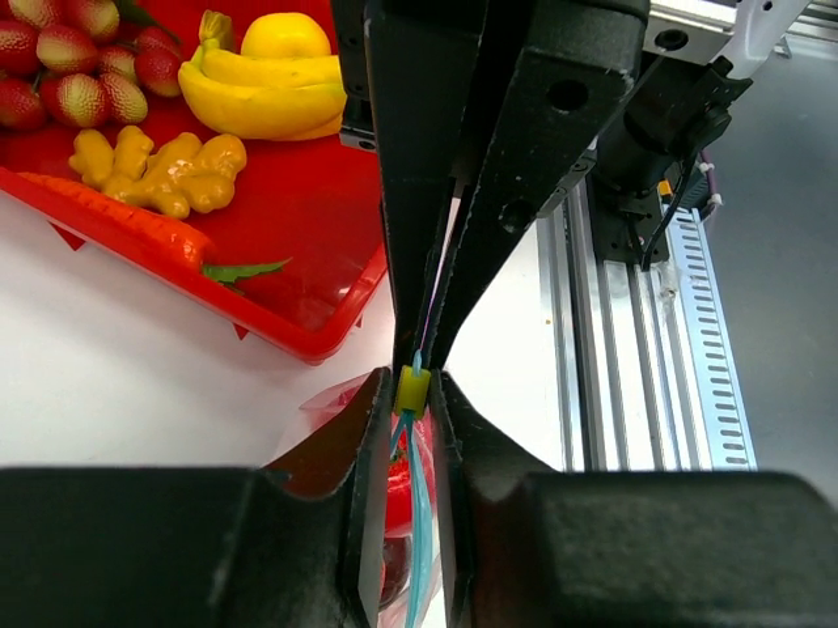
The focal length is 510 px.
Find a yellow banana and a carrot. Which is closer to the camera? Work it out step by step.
Yellow banana: at (225, 66), depth ≈ 39.4 cm
Carrot: at (178, 242), depth ≈ 35.3 cm
Depths: 35.3 < 39.4
Closer: carrot
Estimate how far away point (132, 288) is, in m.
0.382
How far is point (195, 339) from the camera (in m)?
0.373
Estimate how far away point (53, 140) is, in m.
0.411
